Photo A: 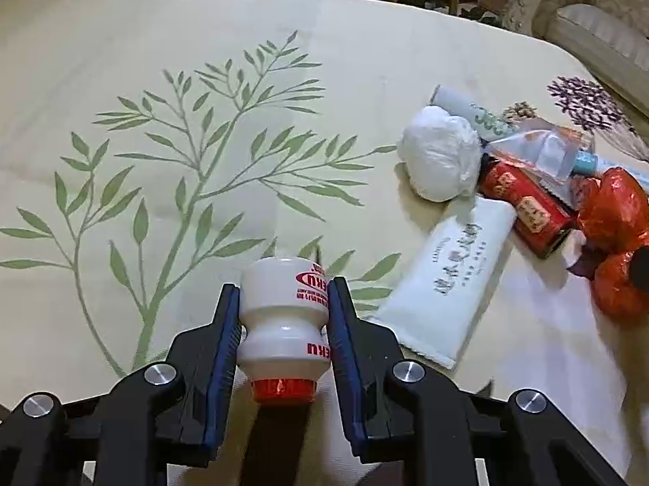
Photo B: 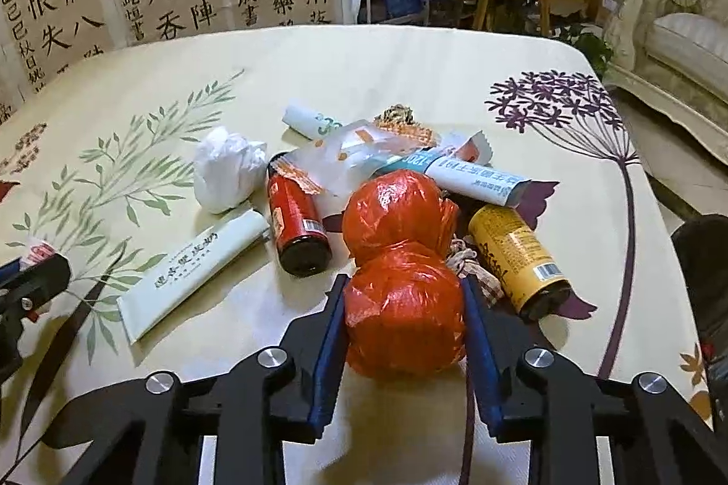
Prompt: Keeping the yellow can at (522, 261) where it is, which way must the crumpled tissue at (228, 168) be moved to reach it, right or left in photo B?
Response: right

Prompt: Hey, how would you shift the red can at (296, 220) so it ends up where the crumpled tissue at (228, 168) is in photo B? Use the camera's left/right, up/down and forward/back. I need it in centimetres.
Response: 4.1 centimetres left; 2.4 centimetres up; 1.5 centimetres forward

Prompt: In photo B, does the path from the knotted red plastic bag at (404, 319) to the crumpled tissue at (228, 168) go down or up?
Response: up

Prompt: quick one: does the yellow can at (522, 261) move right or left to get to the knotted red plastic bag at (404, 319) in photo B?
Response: left

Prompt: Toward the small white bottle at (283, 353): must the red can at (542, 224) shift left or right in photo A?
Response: left

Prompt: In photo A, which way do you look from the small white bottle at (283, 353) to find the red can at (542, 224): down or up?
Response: up

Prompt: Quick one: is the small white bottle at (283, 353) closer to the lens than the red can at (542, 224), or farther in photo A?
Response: closer

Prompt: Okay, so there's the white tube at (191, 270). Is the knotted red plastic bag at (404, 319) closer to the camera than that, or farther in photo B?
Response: closer

